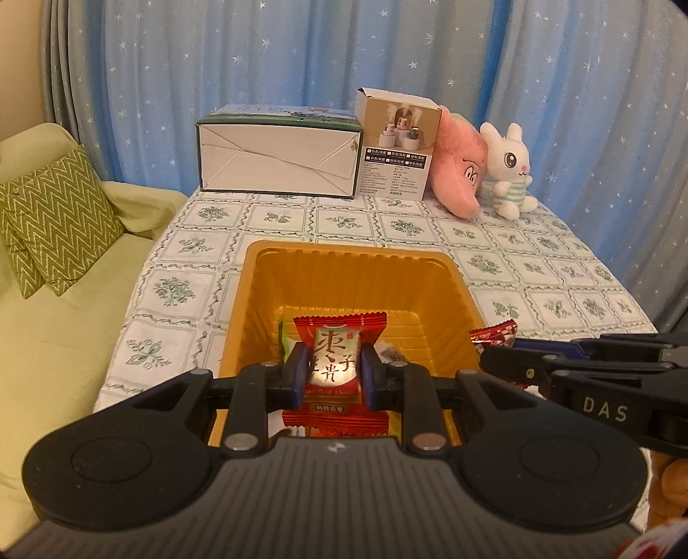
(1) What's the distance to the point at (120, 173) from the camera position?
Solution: I'd estimate 1.001 meters.
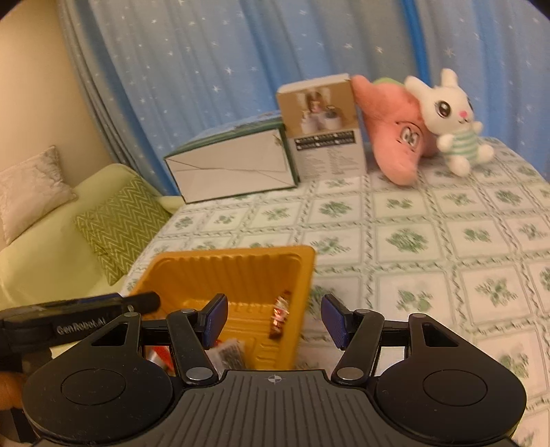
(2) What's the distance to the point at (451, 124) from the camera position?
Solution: I'd estimate 0.317 meters.
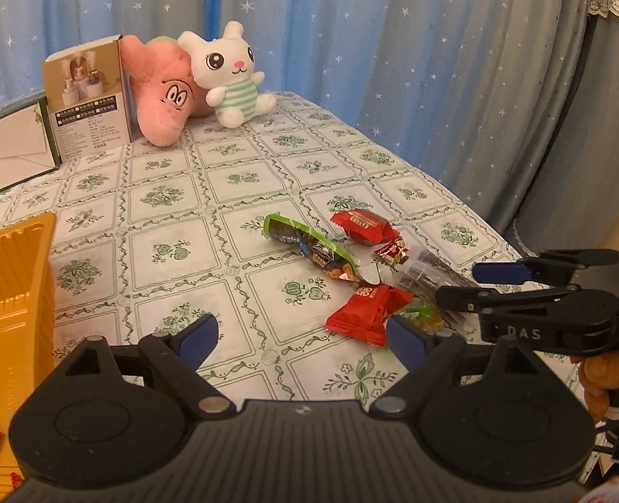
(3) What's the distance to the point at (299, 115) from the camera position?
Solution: I'd estimate 0.528 meters.
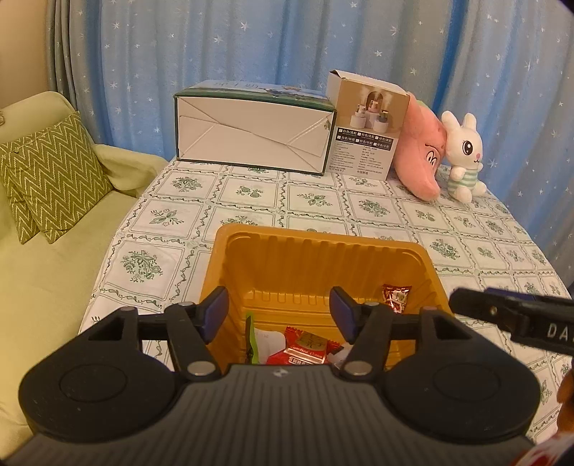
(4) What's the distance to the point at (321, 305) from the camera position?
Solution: I'd estimate 0.265 meters.
